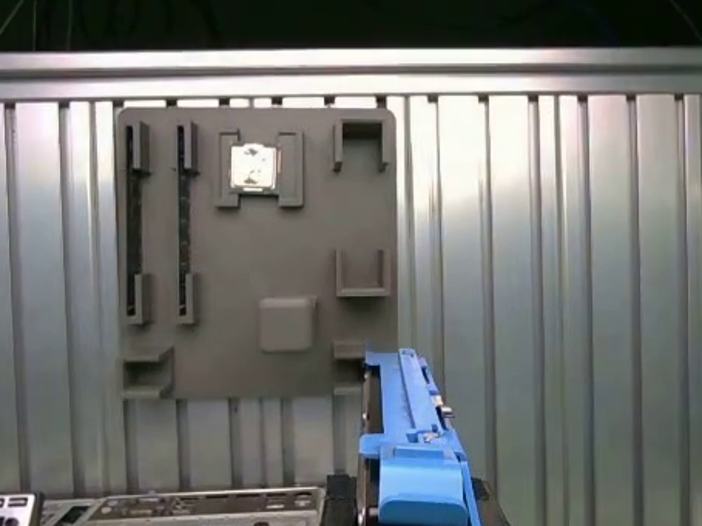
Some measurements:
Has the disk located at (414, 469) got more than 5 centimetres of space between it and the camera? Answer yes or no.
Answer: Yes.
Quick sanity check: the surface at (118, 300) more than 20 centimetres out from the camera? Answer yes or no.
Answer: Yes.
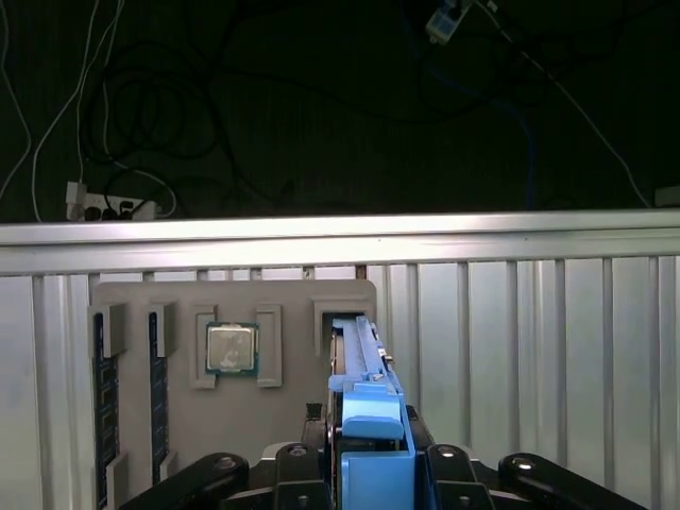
Has the disk located at (361, 362) got more than 28 centimetres of space between it and the camera? Answer yes or no.
Answer: No.
Quick sanity check: the processor located at (232, 349) more than 14 centimetres out from the camera? Answer yes or no.
Answer: Yes.
